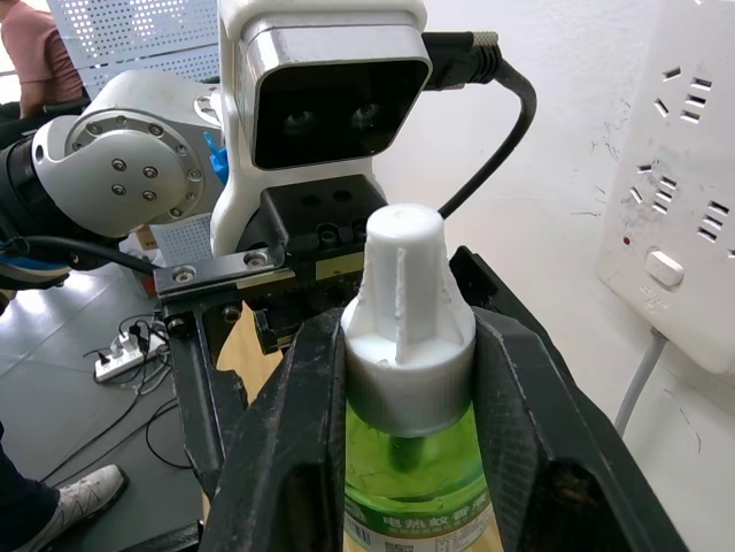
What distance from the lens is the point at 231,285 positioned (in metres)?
0.126

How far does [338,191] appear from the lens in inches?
5.56

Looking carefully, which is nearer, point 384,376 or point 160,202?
point 384,376

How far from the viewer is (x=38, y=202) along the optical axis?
0.199 metres

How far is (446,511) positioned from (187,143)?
0.172 m

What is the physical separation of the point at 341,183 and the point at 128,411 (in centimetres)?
122.3

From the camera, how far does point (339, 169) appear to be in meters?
0.142

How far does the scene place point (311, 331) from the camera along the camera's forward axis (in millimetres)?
84

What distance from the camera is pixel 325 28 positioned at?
0.097m

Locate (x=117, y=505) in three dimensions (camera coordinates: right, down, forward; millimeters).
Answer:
(-546, 502, 966)

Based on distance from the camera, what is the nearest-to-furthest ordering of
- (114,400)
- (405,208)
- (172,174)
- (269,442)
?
(269,442) < (405,208) < (172,174) < (114,400)

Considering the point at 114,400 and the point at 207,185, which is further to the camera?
the point at 114,400

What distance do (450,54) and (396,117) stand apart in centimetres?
2.6

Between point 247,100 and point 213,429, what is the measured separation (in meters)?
0.073

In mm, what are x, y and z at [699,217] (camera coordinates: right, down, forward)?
(153, -26, 205)

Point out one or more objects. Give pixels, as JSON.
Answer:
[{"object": "green liquid bottle", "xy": [410, 460]}]

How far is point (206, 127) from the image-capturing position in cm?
19.2

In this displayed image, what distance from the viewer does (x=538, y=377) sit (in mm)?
68
